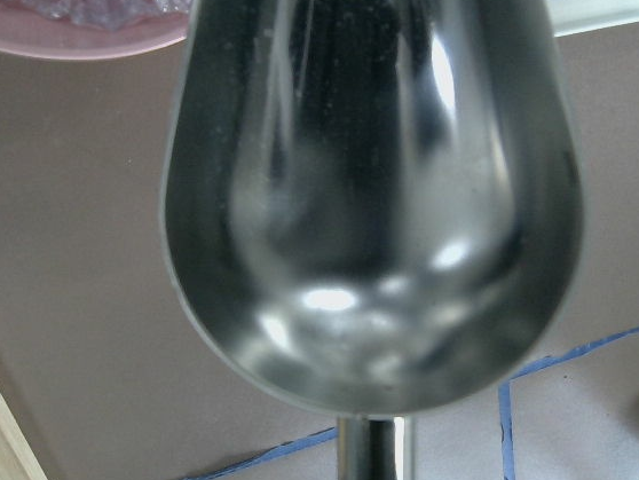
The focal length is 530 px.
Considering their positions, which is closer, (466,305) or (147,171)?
(466,305)

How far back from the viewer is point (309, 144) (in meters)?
0.12

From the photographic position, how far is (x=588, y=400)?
0.46 meters

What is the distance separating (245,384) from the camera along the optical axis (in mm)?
367

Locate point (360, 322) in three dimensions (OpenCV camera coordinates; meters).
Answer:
(0.009, 0.018, 0.117)

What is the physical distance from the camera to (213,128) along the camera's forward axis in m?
0.12

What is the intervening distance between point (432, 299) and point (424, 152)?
3.3cm

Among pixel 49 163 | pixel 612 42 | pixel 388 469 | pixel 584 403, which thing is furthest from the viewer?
pixel 584 403

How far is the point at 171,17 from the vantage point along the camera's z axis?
0.22 m

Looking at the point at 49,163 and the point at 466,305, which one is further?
the point at 49,163

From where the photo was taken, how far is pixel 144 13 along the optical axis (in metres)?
0.22

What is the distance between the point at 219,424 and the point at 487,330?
0.970 ft

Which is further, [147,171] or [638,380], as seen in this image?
[638,380]

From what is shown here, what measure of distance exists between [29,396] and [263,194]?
0.29 m

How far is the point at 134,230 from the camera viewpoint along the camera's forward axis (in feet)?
1.03

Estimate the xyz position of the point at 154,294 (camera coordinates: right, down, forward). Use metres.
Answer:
(-0.102, 0.034, 0.329)

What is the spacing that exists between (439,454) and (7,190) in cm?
36.6

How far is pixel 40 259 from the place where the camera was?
30.6cm

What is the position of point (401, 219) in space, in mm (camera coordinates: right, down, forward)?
(18, -5, 118)

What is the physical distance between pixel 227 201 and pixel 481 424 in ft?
1.26

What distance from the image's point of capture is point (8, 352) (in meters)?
0.32

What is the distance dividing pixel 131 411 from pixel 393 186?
302mm

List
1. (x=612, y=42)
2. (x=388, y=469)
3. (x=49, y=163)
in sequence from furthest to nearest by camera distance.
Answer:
(x=612, y=42) → (x=49, y=163) → (x=388, y=469)
